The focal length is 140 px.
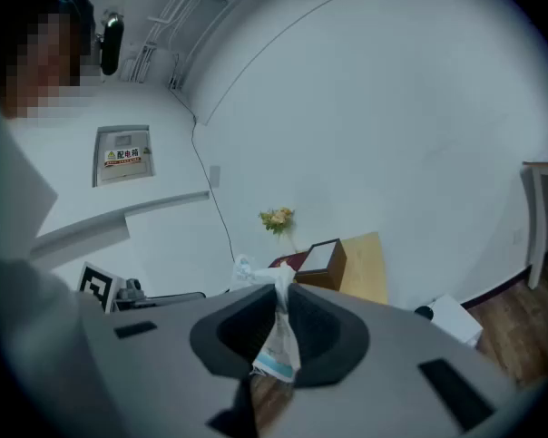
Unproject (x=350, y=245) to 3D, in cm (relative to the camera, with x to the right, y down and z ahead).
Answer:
(35.3, 12.3, 57.6)

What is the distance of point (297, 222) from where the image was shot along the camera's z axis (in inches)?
31.62

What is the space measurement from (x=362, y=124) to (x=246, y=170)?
2.466 feet

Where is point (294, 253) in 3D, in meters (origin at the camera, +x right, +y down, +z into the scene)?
(0.119, 0.203, 0.785)

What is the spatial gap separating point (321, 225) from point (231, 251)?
784mm

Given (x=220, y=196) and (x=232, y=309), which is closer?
(x=232, y=309)

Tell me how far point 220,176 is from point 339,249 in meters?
1.086

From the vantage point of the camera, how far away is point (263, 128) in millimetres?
760

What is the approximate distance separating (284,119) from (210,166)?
0.722 meters

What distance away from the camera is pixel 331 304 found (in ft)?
0.227

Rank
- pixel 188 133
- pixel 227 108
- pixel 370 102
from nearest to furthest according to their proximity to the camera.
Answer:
pixel 370 102, pixel 227 108, pixel 188 133

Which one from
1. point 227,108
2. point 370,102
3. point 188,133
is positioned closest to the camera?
point 370,102

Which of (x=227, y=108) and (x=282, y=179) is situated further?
(x=227, y=108)

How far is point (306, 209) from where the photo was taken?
0.744 metres

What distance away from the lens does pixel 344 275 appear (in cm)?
41.1

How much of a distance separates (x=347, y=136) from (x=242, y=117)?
729 mm

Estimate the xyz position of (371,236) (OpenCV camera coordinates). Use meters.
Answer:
(0.442, 0.080, 0.541)

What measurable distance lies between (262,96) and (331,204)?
2.623 feet

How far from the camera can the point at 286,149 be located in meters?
0.714

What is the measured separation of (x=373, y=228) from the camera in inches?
22.04

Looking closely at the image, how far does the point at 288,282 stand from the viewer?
10.8 cm

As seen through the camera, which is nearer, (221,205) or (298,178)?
(298,178)

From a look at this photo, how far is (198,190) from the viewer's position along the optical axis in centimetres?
103.4
